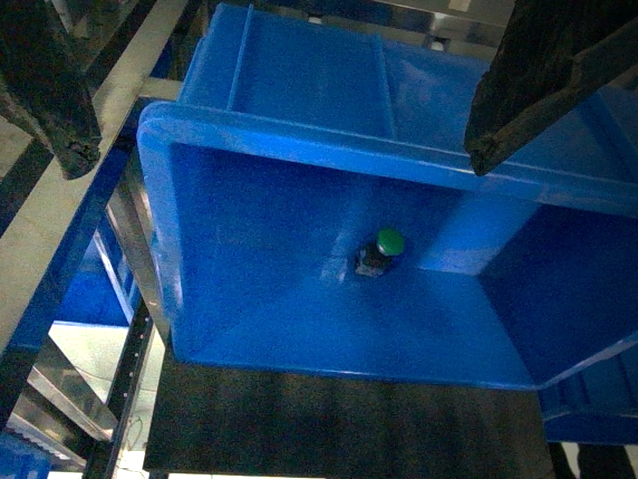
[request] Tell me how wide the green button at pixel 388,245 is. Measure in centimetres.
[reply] 3.6 centimeters
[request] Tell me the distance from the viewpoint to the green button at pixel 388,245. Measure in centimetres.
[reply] 54.5 centimeters
